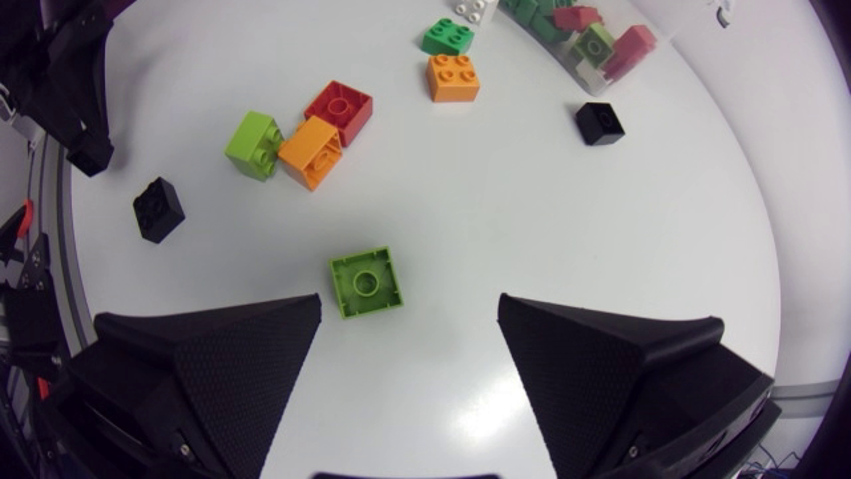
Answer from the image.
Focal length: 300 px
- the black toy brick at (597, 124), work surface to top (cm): 2
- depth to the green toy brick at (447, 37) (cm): 20
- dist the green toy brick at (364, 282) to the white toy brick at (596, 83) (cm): 26
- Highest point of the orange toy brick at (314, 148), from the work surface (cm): 3
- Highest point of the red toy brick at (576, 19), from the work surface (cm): 7
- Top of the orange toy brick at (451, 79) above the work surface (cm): 2
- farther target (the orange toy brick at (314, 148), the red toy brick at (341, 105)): red toy brick
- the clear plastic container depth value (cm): 18
